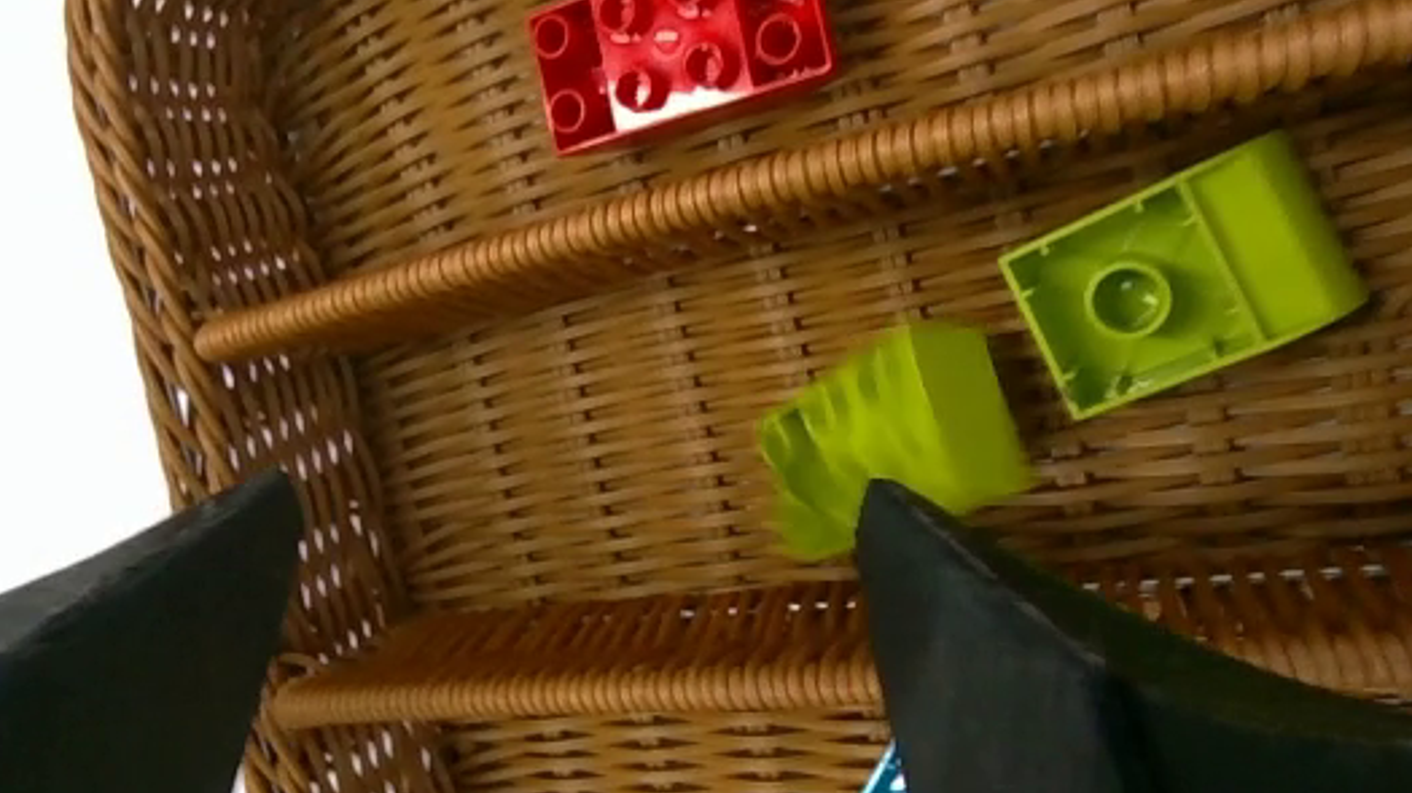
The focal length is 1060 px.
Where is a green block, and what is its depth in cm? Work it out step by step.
Position in the image: (1208, 270)
Opposite edges: (1144, 193), (1223, 363)
Span in pixels = √((1223 − 1144)² + (363 − 193)²) = 187 px
True span ≈ 3.1 cm
Distance from the camera = focal length × true span / span in pixels = 1060 × 3.1 / 187 = 17.6 cm
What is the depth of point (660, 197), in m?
0.182
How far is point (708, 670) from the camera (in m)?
0.199
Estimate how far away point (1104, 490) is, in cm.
20.4
